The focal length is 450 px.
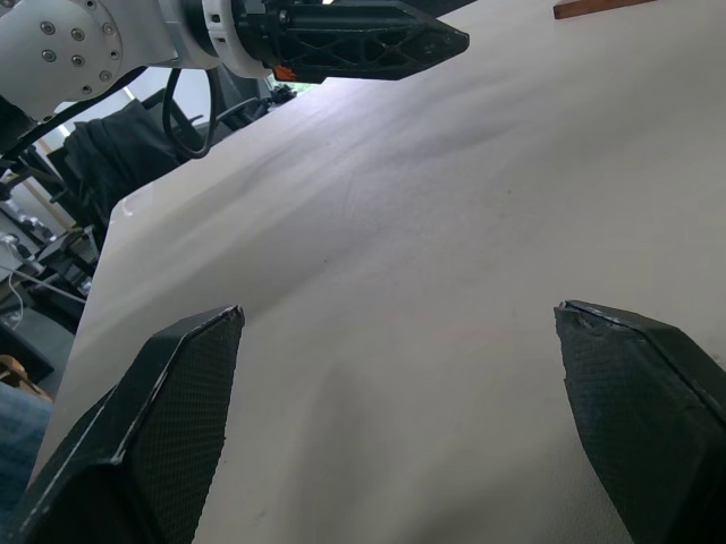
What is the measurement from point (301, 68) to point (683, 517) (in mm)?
209

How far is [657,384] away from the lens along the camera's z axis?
0.065 meters

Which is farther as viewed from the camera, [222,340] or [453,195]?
[453,195]

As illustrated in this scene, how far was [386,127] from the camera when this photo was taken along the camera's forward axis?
0.992 feet

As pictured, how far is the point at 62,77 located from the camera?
8.23 inches

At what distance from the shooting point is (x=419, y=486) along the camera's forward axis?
0.098 metres

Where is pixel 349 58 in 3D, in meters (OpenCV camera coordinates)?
(-0.002, -0.093, 0.194)

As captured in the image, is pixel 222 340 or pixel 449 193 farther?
pixel 449 193

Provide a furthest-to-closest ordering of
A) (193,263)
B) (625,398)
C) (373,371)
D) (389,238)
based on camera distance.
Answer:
(193,263), (389,238), (373,371), (625,398)

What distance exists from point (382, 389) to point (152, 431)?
7.6cm

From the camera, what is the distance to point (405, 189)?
0.219 metres

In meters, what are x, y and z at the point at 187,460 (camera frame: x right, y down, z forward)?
(-0.026, 0.030, 0.070)

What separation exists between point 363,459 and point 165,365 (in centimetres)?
6.2

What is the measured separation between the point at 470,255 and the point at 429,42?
90mm

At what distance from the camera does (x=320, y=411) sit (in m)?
0.130

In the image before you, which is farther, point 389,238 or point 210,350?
point 389,238

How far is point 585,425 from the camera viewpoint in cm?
8.5

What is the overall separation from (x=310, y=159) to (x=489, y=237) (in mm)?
198

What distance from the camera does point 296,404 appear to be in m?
0.136

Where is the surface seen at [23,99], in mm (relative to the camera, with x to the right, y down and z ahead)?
(-155, -80, 206)

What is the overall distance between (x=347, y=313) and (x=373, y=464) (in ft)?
0.209

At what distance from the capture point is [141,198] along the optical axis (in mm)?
497

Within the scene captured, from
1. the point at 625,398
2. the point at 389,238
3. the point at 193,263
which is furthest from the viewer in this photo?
the point at 193,263
